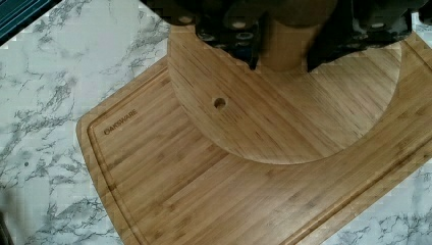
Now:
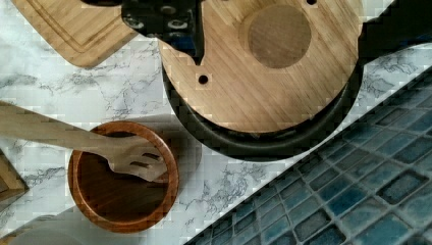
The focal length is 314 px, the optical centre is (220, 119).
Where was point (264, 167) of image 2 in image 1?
out of view
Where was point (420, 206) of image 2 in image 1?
out of view
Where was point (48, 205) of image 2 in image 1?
out of view
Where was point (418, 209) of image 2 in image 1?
out of view
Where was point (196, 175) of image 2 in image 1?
out of view
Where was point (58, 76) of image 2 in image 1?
out of view
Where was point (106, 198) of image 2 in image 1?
out of view
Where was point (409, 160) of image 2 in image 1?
out of view
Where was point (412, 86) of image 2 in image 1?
out of view
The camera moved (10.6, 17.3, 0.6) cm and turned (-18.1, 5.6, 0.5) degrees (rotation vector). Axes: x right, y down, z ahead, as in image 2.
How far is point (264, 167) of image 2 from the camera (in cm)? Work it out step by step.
Same point in image 1: out of view, so can't triangulate
Depth ≈ 39.1 cm
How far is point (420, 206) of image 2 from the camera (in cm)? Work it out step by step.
Same point in image 1: out of view, so can't triangulate
Depth ≈ 19.3 cm
